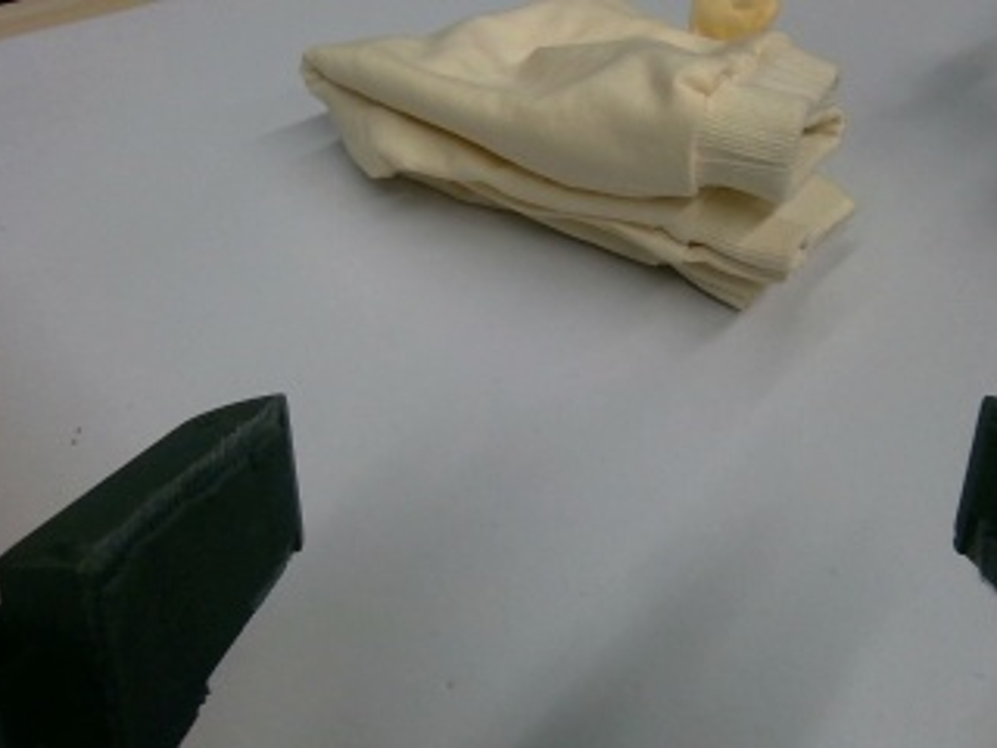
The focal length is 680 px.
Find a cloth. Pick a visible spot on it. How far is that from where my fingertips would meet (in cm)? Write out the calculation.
Where the fingertips would meet: at (624, 419), depth ≈ 11.4 cm
Cloth: at (593, 119), depth ≈ 20.1 cm
Ahead = object depth − fingertip depth = 20.1 − 11.4 = 8.7 cm
Right of the fingertips ≈ -0.2 cm
Down from the fingertips ≈ -8.3 cm
Straight-line distance = √(ahead² + right² + down²) = √(8.7² + (-0.2)² + (-8.3)²) = 12.0 cm
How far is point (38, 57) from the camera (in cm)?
31.9
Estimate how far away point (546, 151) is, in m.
0.211
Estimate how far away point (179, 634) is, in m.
0.064
